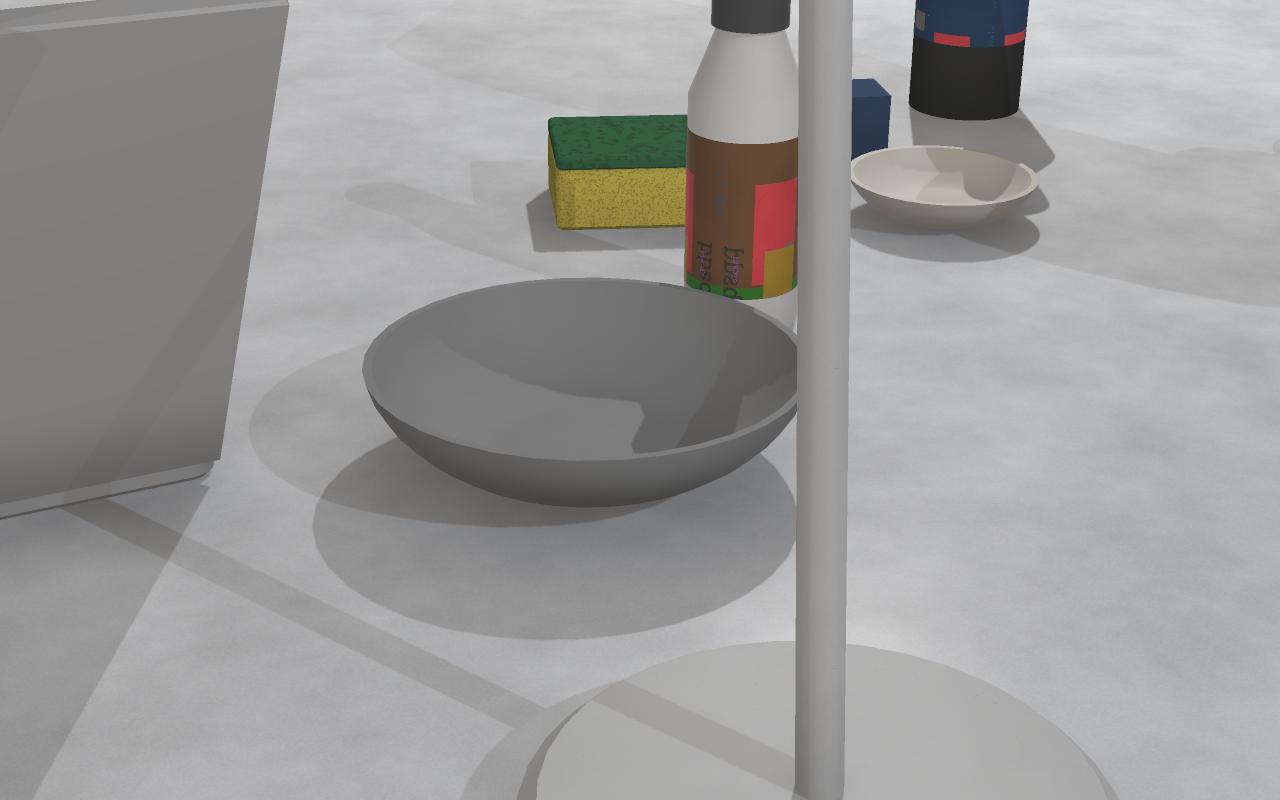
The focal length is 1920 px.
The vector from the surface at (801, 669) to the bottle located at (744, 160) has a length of 32 cm.
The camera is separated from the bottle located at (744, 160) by 73 cm.
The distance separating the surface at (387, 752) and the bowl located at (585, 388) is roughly 22 cm.
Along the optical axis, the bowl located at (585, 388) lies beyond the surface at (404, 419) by 10 cm.
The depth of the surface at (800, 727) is 46 cm.
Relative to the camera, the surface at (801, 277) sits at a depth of 43 cm.
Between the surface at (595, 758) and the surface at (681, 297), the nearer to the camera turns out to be the surface at (595, 758).
